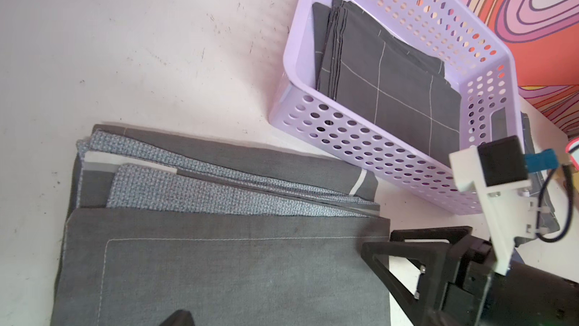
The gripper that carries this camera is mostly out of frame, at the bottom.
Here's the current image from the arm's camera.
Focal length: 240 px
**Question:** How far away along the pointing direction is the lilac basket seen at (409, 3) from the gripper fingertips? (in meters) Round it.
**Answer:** About 0.35 m

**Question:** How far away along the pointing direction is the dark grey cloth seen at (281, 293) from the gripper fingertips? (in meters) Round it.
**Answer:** About 0.09 m

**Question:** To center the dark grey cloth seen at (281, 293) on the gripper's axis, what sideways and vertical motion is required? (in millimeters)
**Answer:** 23 mm to the left and 92 mm down

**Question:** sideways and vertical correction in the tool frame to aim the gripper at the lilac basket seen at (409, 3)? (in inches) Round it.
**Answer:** 6 in to the right and 6 in up

